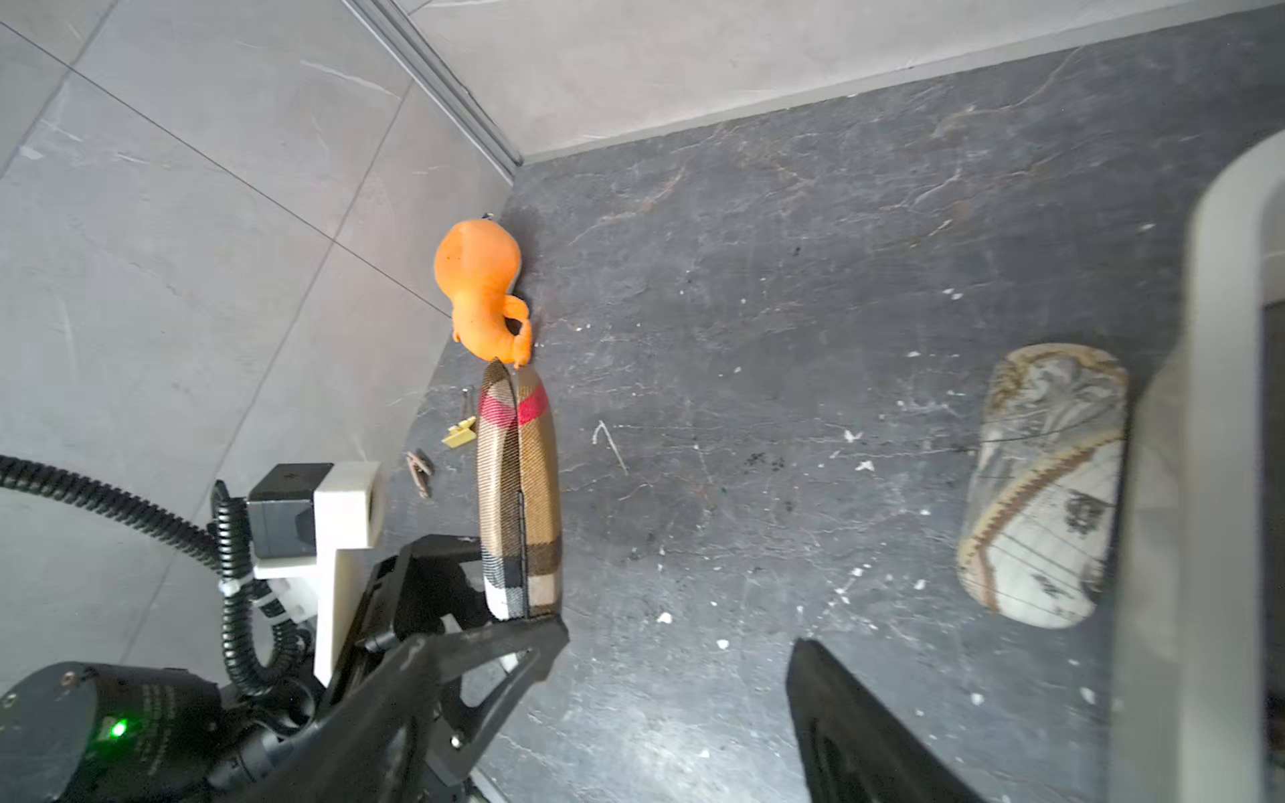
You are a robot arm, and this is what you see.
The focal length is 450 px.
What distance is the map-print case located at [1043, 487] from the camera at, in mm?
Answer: roughly 256 millimetres
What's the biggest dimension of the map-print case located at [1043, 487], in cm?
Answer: roughly 15.9 centimetres
